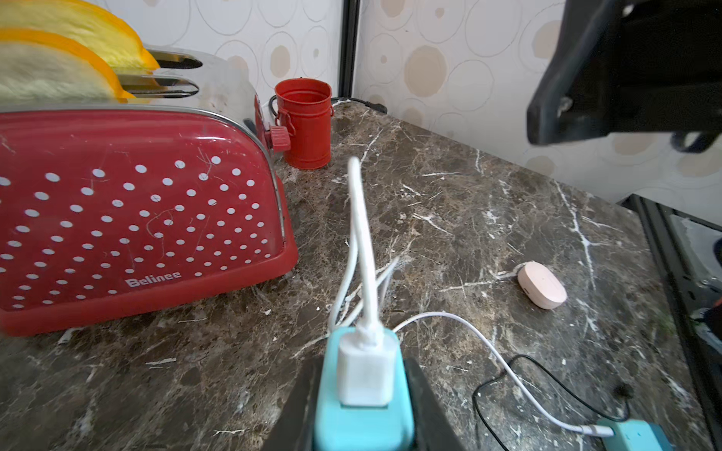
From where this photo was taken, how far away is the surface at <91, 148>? 16.6 cm
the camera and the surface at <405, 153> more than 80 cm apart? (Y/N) N
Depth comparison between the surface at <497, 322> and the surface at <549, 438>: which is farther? the surface at <497, 322>
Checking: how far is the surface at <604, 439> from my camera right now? 25.2 cm
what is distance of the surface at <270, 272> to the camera 30.2 cm
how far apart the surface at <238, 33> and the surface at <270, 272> 41.0 cm
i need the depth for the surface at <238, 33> 44.9 cm
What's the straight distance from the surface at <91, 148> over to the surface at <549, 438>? 44.0 cm
